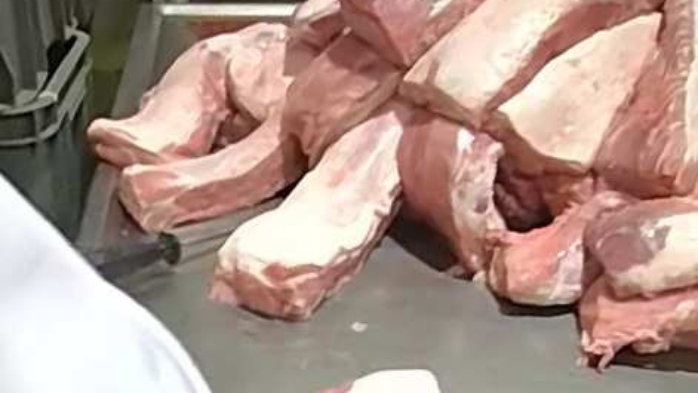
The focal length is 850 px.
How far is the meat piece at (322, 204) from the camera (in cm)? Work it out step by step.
Edge pixels: (210, 291), (412, 109)
True size ≈ 33.2 cm
Apparent size = √((412 − 210)² + (291 − 109)²) = 272 px
Distance = focal length × true size ÷ apparent size = 850 × 33.2 ÷ 272 = 103.8 cm
